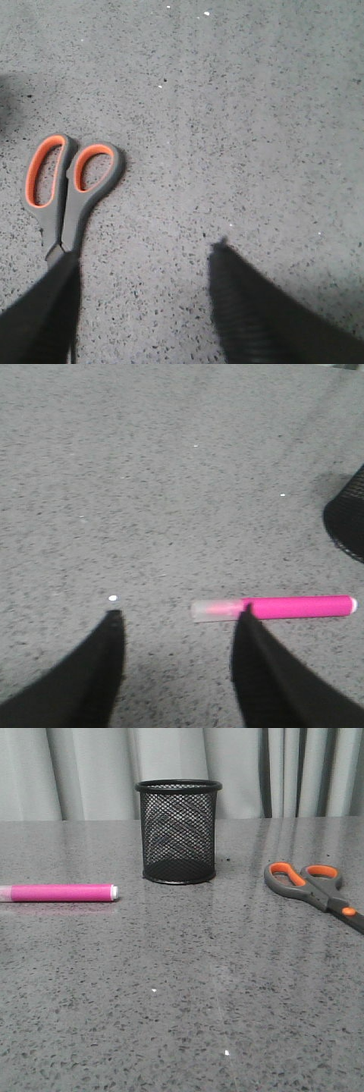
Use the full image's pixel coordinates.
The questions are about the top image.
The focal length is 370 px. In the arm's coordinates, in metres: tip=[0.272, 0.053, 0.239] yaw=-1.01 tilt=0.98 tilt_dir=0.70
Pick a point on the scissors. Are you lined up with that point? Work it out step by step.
Scissors: at (70, 189)
Where the gripper would land if lowered vertically: (194, 346)
Error right in the picture ≈ -0.080 m
Error up in the picture ≈ 0.108 m
Picture right, in the arm's axes = (cos(yaw), sin(yaw)) = (cos(-1.01), sin(-1.01)) = (0.532, -0.847)
Picture up, in the arm's axes = (-sin(yaw), cos(yaw)) = (0.847, 0.532)
Move = error right × picture right + error up × picture up = -0.080 × (0.532, -0.847) + 0.108 × (0.847, 0.532) = (0.049, 0.125) m
New position = tip + move = (0.272, 0.053) + (0.049, 0.125) = (0.321, 0.178) m
Distance to move = √(0.049² + 0.125²) = 0.134 m
Lined up (within 0.02 m)? 0.134 ≥ 0.02, so no
